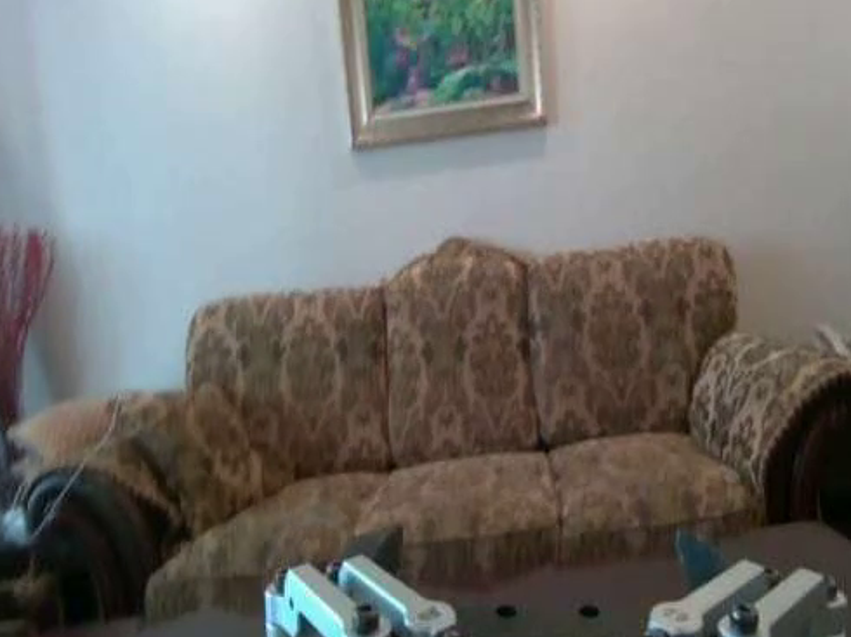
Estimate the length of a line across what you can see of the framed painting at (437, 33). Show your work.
Physical size ≈ 79.1 cm
Edge pixels: (344, 39), (540, 27)
Size in the image = √((540 - 344)² + (39 - 27)²) = 196 px
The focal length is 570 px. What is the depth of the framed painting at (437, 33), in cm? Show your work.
Distance from the camera = focal length × physical size / size in the image = 570 × 79.1 / 196 = 230.0 cm
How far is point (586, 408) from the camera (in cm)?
200.2
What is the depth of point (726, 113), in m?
2.286
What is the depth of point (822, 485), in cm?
145.8
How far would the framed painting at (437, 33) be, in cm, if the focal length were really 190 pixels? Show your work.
Distance from the camera = focal length × physical size / size in the image = 190 × 79.1 / 196 = 76.7 cm
